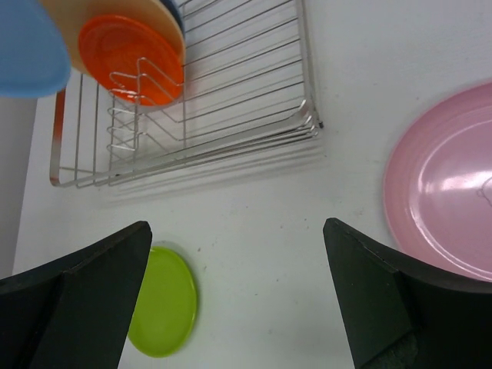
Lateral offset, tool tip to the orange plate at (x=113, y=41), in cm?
Close to 18.2 cm left.
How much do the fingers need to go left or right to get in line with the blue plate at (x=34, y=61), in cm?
Roughly 19.8 cm left.
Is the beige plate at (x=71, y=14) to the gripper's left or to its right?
Going by the photo, left.
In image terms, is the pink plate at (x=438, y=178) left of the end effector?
no
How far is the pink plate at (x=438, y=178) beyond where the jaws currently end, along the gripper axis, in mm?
The pink plate at (x=438, y=178): 108 mm.
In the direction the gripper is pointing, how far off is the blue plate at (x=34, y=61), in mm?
197 mm more.
